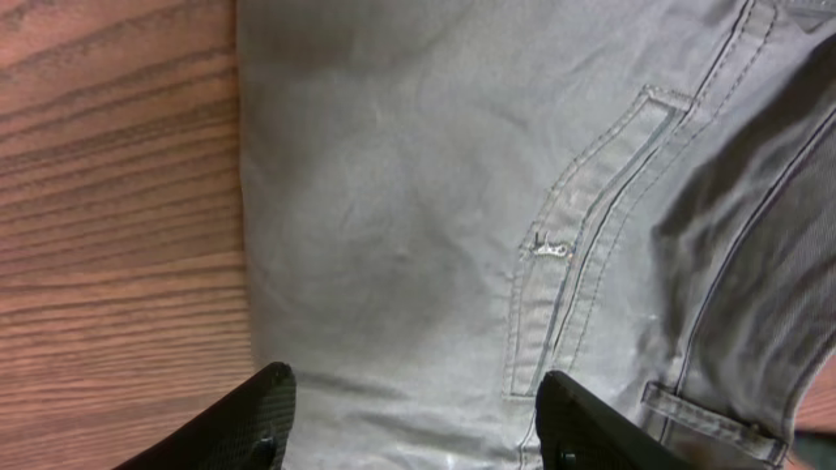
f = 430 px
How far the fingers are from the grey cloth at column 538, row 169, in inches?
4.5 inches
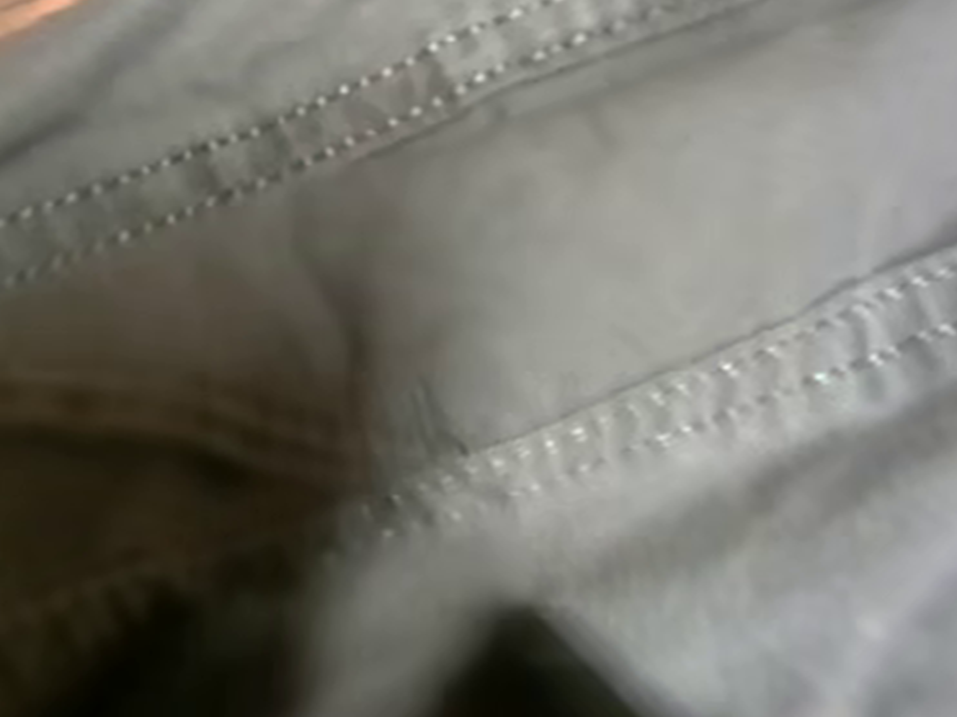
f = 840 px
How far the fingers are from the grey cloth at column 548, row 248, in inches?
2.3 inches
